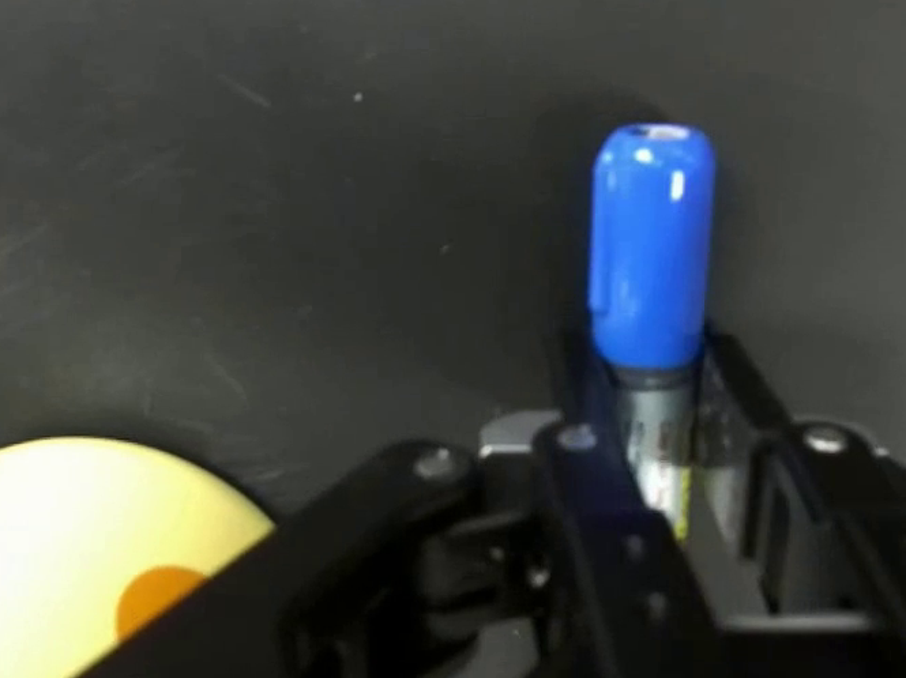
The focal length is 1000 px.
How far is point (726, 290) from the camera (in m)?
0.171
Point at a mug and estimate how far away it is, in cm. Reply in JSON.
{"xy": [19, 557], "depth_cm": 15.0}
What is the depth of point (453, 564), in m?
0.119
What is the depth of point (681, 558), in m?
0.097
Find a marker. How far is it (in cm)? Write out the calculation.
Location: (655, 155)
Endpoints: (592, 325), (702, 333)
Size in pixels = sqrt((702 - 592)^2 + (333 - 325)^2) = 110 px
Real size ≈ 1.7 cm
Distance = focal length * real size / size in pixels = 1000 * 1.7 / 110 = 15.5 cm
